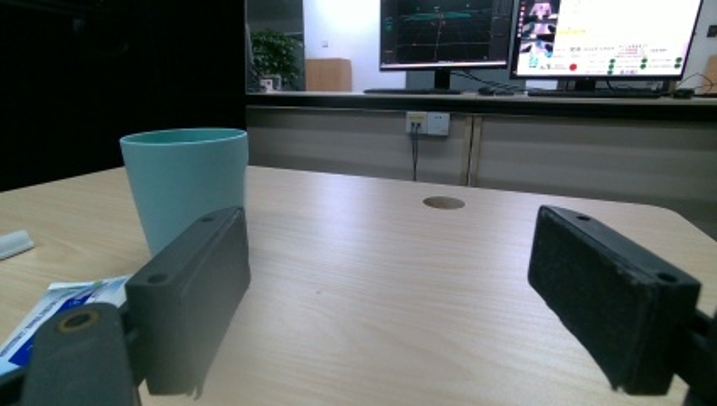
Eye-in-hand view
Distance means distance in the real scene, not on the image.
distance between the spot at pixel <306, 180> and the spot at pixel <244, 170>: 27.4 centimeters.
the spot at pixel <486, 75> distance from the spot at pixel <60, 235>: 184.3 centimeters.
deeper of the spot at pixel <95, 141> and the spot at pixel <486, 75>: The spot at pixel <486, 75>.
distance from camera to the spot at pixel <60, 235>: 34.4 centimeters.
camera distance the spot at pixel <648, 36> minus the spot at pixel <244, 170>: 104.0 centimeters.
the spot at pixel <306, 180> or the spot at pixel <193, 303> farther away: The spot at pixel <306, 180>.
